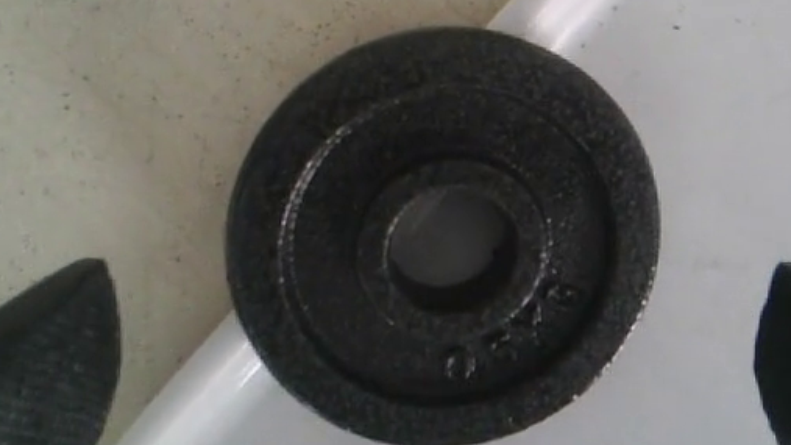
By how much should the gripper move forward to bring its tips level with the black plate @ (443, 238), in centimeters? 5.1 centimeters
